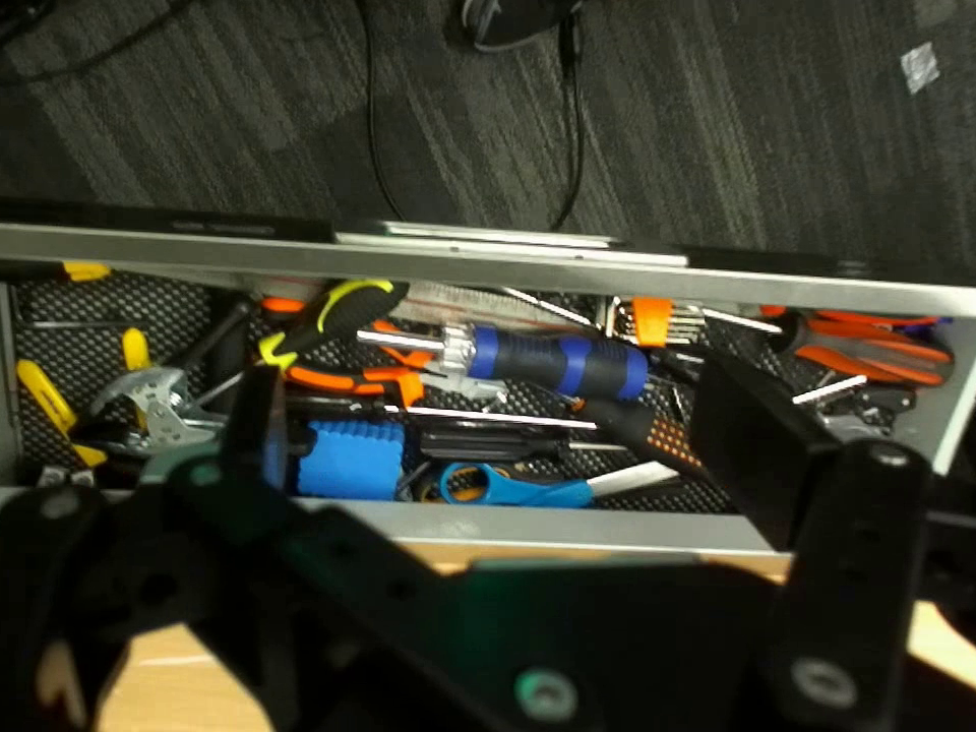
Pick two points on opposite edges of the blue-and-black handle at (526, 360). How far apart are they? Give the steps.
True span ~ 18.3 cm
Edges: (375, 344), (647, 374)
Span in pixels = sqrt((647 - 375)**2 + (374 - 344)**2) = 274 px
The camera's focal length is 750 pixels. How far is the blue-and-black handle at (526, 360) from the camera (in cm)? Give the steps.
Distance = focal length * true span / span in pixels = 750 * 18.3 / 274 = 50.1 cm
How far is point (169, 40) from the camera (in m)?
1.408
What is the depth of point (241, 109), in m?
1.449
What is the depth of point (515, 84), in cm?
144.2
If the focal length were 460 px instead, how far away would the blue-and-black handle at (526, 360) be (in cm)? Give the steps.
Distance = focal length * true span / span in pixels = 460 * 18.3 / 274 = 30.7 cm
